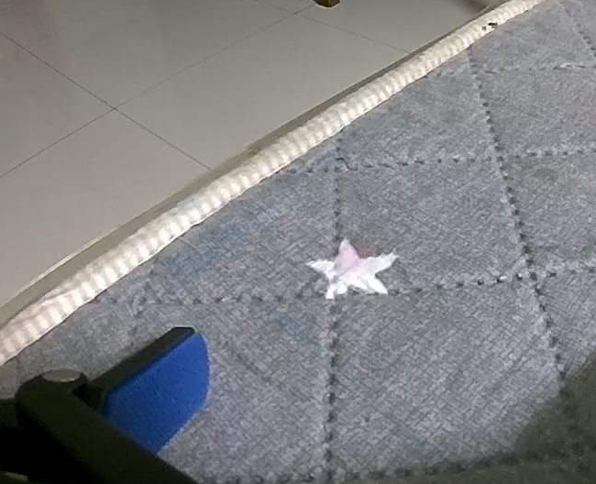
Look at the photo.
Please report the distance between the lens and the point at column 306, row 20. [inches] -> around 70.9 inches
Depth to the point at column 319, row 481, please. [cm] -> around 13.8 centimeters
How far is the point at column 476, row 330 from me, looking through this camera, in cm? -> around 16.1 centimeters
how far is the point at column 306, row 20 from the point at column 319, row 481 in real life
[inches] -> around 70.3 inches
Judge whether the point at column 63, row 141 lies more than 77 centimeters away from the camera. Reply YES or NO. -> YES
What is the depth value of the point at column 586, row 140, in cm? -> around 20.9 centimeters
